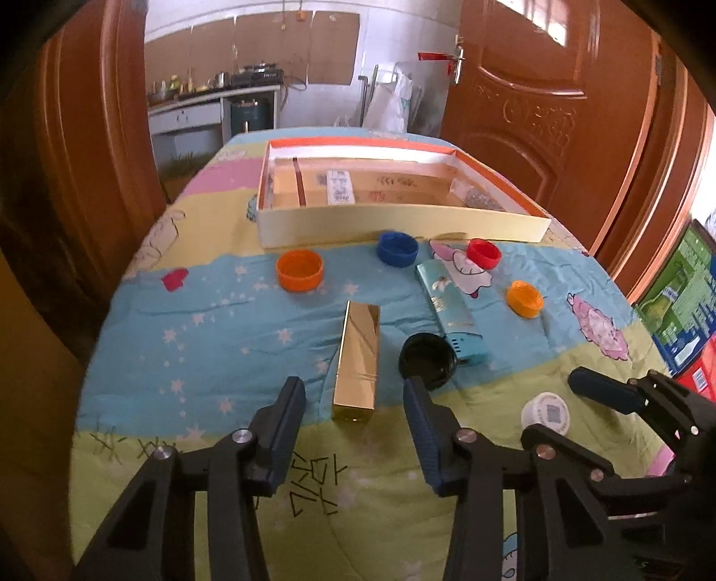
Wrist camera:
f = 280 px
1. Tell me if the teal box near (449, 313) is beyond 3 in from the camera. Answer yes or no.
Yes
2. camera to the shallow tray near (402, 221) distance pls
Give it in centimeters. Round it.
Roughly 21 cm
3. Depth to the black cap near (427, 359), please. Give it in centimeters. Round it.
Roughly 14 cm
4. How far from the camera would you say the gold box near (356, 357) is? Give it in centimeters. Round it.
Roughly 12 cm
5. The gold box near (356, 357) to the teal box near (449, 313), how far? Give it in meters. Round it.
Roughly 0.07 m
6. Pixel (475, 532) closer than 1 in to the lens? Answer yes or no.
No
